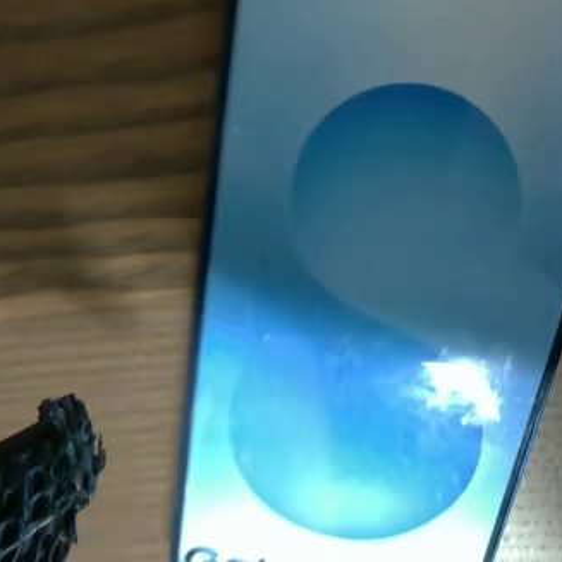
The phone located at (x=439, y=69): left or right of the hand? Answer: right
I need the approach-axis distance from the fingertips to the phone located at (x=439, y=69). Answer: 0.038 m
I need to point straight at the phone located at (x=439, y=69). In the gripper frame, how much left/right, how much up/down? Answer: right: 0.016 m, up: 0.057 m
